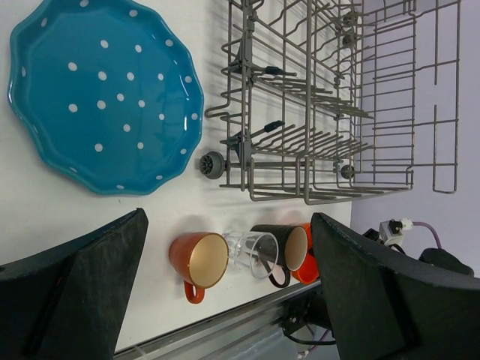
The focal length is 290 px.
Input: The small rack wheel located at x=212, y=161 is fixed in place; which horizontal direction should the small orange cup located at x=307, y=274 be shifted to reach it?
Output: Left.
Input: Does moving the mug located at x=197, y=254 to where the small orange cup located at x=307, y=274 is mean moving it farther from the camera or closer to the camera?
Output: Farther.
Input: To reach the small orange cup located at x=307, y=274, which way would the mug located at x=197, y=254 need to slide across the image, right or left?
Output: Right.
